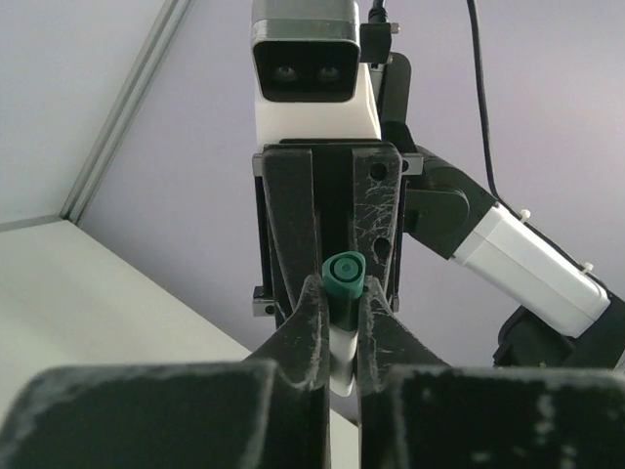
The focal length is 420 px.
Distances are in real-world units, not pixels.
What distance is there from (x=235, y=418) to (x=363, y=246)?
146 mm

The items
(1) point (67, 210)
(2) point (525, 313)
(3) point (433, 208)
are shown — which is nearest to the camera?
(3) point (433, 208)

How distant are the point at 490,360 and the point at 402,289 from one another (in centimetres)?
21.7

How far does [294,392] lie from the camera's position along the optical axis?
0.139 feet

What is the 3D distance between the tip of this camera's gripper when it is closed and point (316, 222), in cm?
4.4

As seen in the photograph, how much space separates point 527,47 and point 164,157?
2.228 ft

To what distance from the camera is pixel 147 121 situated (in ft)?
2.711

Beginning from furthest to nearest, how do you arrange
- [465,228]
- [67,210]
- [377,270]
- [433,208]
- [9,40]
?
[67,210] → [9,40] → [465,228] → [433,208] → [377,270]

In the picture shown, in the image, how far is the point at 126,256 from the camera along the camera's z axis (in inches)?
34.92

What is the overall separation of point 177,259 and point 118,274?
0.374 ft

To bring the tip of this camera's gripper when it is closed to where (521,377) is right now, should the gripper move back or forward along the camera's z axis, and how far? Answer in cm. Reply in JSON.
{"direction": "back", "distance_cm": 11.7}

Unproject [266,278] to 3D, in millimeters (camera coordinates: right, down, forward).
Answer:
(-24, 24, 225)

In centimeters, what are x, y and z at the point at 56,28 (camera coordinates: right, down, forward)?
(-34.9, -28.2, 60.7)

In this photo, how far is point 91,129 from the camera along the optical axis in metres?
0.792

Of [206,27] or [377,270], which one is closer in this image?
[377,270]

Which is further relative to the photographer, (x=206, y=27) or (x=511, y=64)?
(x=206, y=27)

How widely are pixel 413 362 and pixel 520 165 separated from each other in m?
0.718

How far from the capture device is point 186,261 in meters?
0.863

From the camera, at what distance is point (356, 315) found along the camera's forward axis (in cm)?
10.6

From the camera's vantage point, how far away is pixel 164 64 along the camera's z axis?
31.45 inches

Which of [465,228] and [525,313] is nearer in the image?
[465,228]

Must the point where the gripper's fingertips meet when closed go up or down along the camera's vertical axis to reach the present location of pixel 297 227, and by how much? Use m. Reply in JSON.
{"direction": "up", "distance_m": 0.021}

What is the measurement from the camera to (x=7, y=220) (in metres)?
0.747

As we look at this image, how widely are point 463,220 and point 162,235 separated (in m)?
0.711

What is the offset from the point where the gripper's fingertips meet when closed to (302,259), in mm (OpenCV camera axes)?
(-17, -8, 27)

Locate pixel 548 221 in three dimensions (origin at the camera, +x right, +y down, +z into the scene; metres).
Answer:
(0.413, -0.023, 0.697)

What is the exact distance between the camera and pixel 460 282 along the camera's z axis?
758 millimetres
